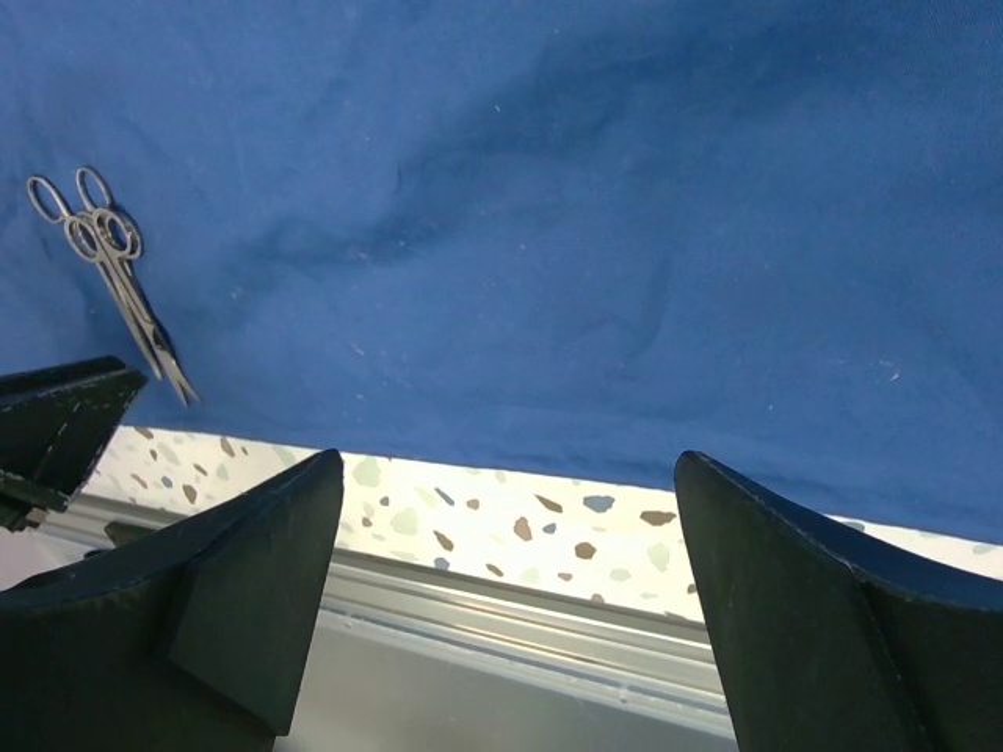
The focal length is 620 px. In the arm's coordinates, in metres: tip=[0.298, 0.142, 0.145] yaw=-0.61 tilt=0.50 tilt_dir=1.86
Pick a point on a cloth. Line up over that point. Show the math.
Cloth: at (580, 238)
Spot straight below the gripper: (634, 275)
Error right in the picture: about -0.024 m
Error up in the picture: about 0.013 m
Picture right, in the arm's axes = (cos(yaw), sin(yaw)) = (cos(-0.61), sin(-0.61)) = (0.820, -0.573)
Picture up, in the arm's axes = (-sin(yaw), cos(yaw)) = (0.573, 0.820)
Move = error right * picture right + error up * picture up = -0.024 * (0.820, -0.573) + 0.013 * (0.573, 0.820) = (-0.012, 0.024) m
Goal = tip + move = (0.298, 0.142) + (-0.012, 0.024) = (0.286, 0.166) m
Length of the move = sqrt((-0.012)^2 + 0.024^2) = 0.027 m
Lined up to begin with (within 0.02 m)? 0.027 >= 0.02, so no
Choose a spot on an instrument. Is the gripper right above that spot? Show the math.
Instrument: at (102, 235)
Spot straight below the gripper: (634, 275)
Error right in the picture: about -0.314 m
Error up in the picture: about -0.024 m (measured parallel to the ground, though from here the point appears above the landing spot)
Picture right, in the arm's axes = (cos(yaw), sin(yaw)) = (cos(-0.61), sin(-0.61)) = (0.820, -0.573)
Picture up, in the arm's axes = (-sin(yaw), cos(yaw)) = (0.573, 0.820)
Move = error right * picture right + error up * picture up = -0.314 * (0.820, -0.573) + (-0.024) * (0.573, 0.820) = (-0.271, 0.160) m
Goal = tip + move = (0.298, 0.142) + (-0.271, 0.160) = (0.027, 0.302) m
Length of the move = sqrt((-0.271)^2 + 0.160^2) = 0.315 m
Lined up (within 0.02 m)? 0.315 >= 0.02, so no
